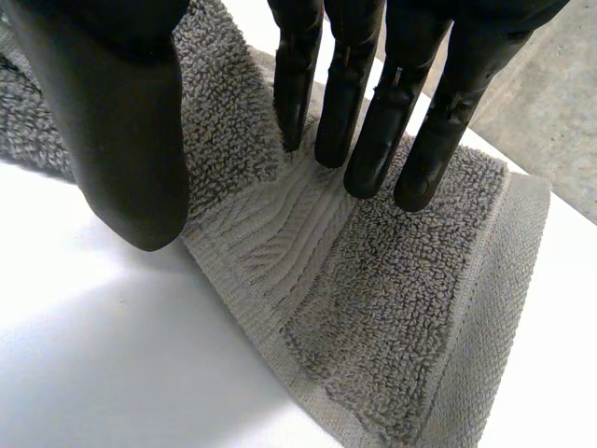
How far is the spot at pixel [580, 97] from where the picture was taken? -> 0.50 m.
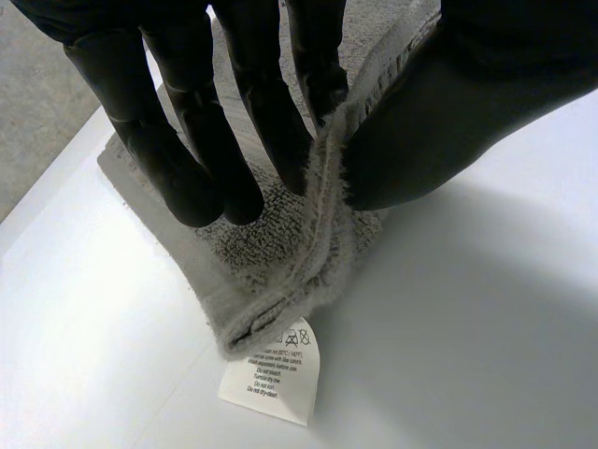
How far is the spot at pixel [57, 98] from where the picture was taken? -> 0.54 m.
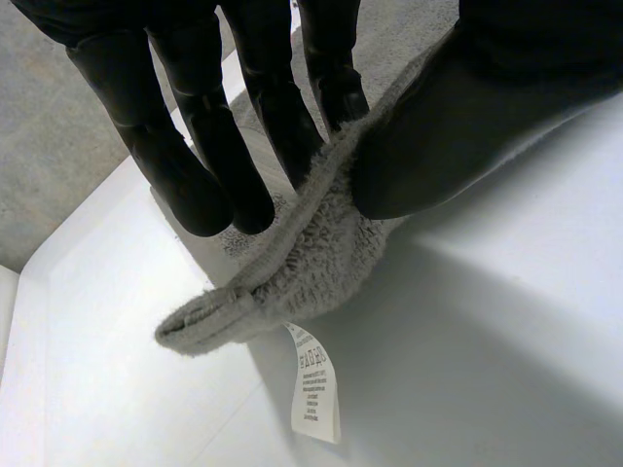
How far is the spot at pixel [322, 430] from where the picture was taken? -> 0.14 m.
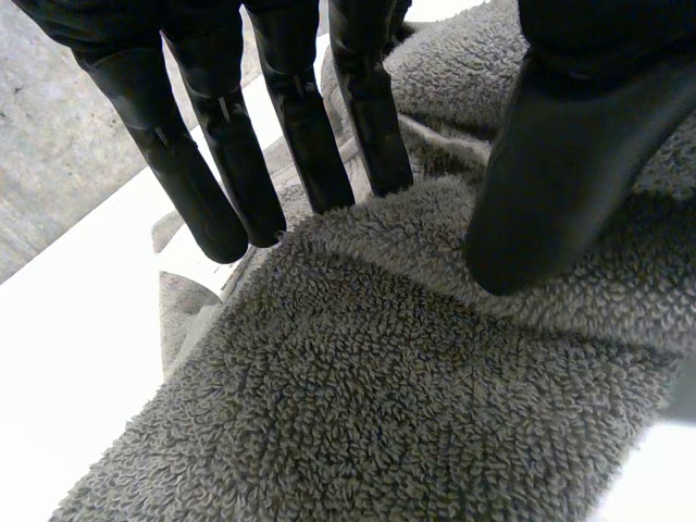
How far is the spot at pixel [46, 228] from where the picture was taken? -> 0.57 m.
